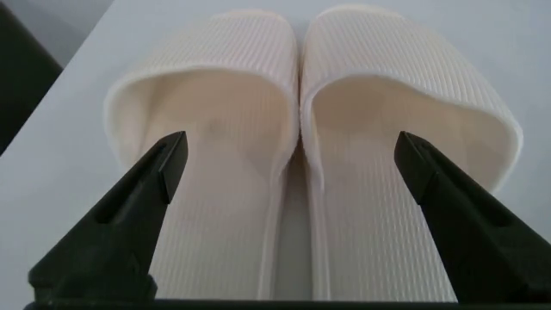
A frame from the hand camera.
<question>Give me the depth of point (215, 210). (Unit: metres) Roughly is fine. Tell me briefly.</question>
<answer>Roughly 0.16 metres.</answer>
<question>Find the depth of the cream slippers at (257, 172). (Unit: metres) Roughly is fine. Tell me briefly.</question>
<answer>Estimated at 0.17 metres.</answer>
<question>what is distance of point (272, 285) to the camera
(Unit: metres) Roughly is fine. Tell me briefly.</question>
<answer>The camera is 0.14 metres from point (272, 285).</answer>
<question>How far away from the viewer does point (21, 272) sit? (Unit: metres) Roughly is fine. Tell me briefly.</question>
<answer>0.15 metres.</answer>
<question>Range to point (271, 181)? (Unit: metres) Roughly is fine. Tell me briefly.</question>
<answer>Looks like 0.16 metres.</answer>
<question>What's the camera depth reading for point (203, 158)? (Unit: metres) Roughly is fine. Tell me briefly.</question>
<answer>The depth is 0.17 metres.</answer>
